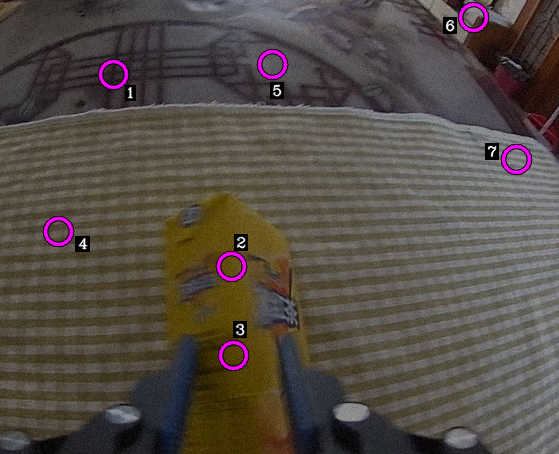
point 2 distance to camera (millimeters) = 135
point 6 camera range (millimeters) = 1954
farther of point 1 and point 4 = point 1
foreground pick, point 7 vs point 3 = point 3
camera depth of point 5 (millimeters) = 318
